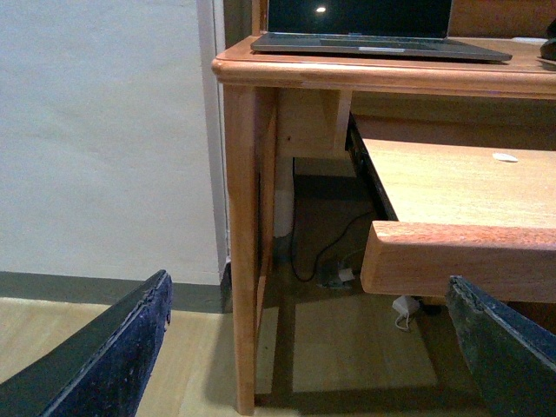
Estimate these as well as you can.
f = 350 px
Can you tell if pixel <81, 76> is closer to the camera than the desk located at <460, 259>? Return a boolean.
False
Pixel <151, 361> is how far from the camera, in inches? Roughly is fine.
3 in
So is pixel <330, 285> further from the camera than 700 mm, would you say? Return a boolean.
True
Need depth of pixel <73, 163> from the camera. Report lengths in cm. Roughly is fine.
77 cm
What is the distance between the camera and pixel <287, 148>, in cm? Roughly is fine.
92 cm
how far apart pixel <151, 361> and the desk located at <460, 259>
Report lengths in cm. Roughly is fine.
18 cm
